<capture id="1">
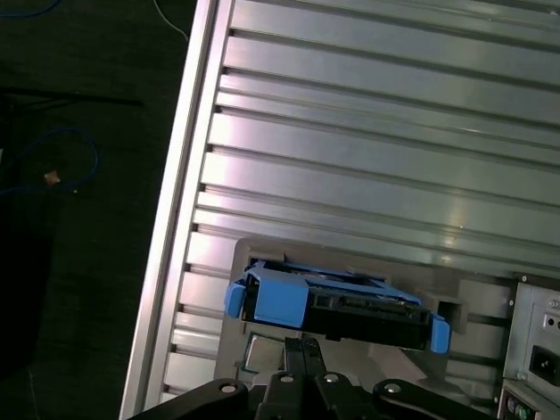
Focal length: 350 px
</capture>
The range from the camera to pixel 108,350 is 114.2 cm.
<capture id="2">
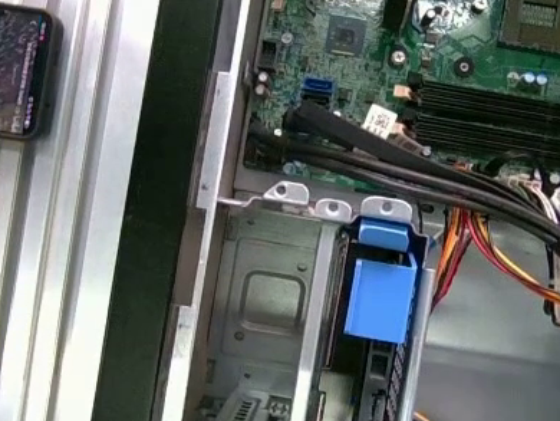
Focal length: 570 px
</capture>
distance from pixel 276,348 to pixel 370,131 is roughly 15.5 cm
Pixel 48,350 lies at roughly 36.5 cm from the camera.
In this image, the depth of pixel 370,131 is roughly 26.1 cm.
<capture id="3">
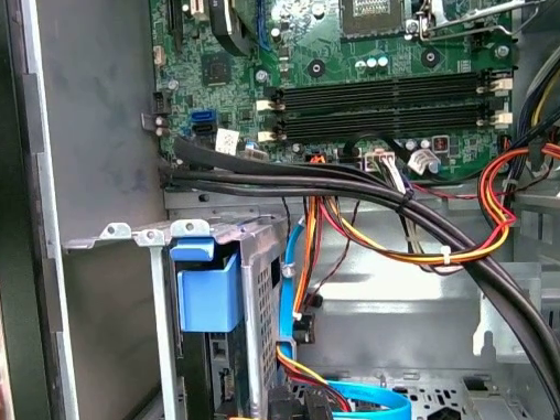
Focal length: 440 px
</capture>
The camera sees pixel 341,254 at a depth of 32.8 cm.
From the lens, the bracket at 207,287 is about 18.0 cm away.
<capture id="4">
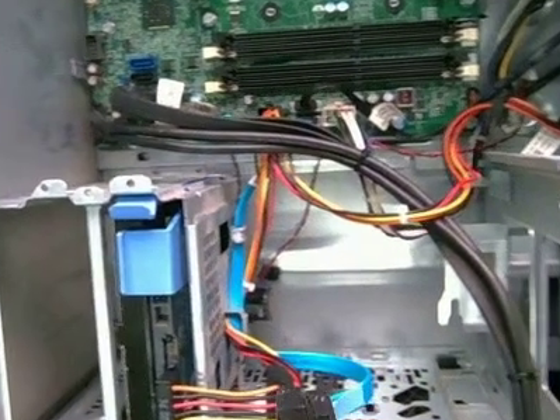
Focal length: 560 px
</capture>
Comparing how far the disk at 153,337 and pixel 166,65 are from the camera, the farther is pixel 166,65.
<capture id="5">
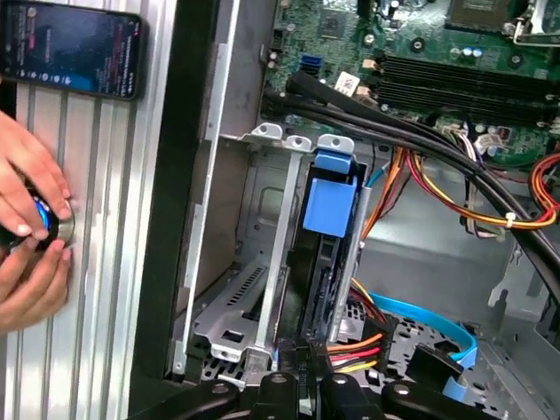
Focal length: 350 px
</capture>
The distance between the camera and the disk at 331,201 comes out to 17.2 cm.
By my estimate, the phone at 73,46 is 34.4 cm from the camera.
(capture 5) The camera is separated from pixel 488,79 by 27.4 cm.
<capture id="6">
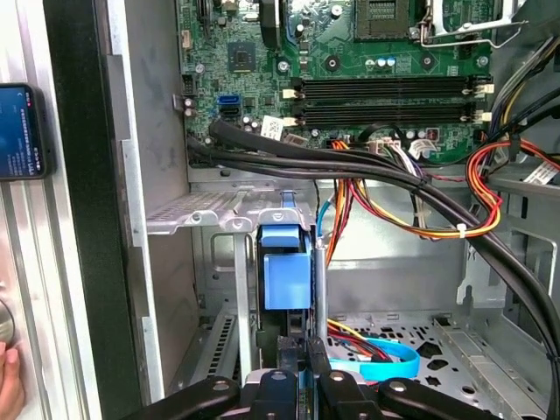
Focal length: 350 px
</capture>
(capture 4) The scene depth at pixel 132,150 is 37.0 cm.
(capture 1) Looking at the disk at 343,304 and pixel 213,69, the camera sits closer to the disk at 343,304.
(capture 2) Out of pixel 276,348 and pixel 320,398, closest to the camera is pixel 320,398.
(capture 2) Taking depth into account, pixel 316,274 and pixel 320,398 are 4.3 cm apart.
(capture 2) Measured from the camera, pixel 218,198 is 19.2 cm away.
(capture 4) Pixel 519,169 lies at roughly 27.0 cm from the camera.
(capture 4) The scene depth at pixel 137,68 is 34.6 cm.
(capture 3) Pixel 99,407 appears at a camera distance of 23.0 cm.
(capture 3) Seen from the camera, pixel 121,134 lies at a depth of 28.4 cm.
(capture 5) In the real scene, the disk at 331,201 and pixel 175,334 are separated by 10.8 cm, point to point.
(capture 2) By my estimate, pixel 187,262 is 18.4 cm from the camera.
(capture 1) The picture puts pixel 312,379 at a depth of 12.1 cm.
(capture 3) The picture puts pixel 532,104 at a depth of 27.4 cm.
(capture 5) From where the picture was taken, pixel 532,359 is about 25.4 cm away.
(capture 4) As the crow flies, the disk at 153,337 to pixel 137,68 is 18.8 cm.
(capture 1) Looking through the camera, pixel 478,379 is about 33.4 cm away.
